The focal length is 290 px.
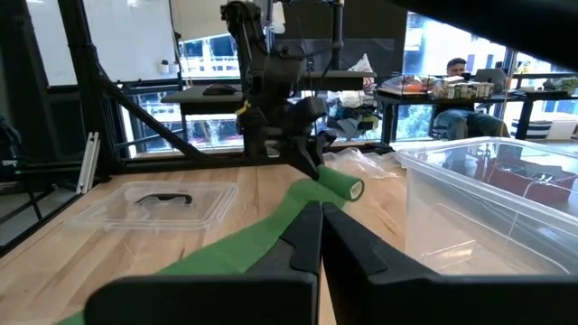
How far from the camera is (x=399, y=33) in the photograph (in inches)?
131.82

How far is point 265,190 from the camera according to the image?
60.2cm

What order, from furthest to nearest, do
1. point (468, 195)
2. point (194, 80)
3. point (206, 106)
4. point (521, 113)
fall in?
point (194, 80), point (521, 113), point (206, 106), point (468, 195)

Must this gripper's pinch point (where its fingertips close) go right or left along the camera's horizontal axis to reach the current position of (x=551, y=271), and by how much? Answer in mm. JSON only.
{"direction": "right", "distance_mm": 176}

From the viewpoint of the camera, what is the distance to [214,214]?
0.50 meters

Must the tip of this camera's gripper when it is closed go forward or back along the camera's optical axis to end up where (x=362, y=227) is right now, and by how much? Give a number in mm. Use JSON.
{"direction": "back", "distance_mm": 25}

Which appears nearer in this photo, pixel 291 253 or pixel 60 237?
pixel 291 253

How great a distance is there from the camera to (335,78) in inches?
41.73

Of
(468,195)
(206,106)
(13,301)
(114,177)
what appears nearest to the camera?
(468,195)

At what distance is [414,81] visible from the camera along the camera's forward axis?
2.29m

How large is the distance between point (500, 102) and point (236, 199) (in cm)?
281.7

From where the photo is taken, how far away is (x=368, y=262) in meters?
0.06

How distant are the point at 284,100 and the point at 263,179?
0.20m

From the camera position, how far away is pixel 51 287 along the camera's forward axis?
344 millimetres

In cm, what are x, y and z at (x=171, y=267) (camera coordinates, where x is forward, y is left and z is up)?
(37.2, 15.7, -13.2)

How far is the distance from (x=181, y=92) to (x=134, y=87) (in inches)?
82.83

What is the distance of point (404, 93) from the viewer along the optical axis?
2187 mm

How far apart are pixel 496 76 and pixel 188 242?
9.243 feet

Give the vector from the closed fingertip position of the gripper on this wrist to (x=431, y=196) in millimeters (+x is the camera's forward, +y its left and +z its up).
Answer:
(197, -133, -15)

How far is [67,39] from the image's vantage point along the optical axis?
0.60 meters

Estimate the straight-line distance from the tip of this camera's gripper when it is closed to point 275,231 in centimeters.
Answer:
35.1

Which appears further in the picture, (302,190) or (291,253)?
(302,190)

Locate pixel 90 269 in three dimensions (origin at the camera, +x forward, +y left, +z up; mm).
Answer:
(374, 262, -136)

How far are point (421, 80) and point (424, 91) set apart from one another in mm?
145

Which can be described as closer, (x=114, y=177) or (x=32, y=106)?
(x=114, y=177)

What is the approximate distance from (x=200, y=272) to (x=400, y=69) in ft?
11.87

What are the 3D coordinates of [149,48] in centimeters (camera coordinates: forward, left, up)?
(287.1, 142.6, 114.6)
